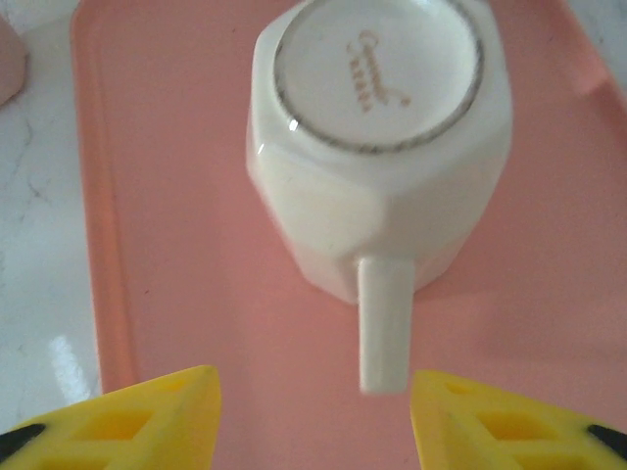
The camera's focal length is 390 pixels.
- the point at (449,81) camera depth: 8 cm
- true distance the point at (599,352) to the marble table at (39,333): 27 cm
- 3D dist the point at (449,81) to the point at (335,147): 3 cm
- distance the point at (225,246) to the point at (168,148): 7 cm
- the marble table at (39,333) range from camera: 20 cm
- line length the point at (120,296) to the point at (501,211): 19 cm
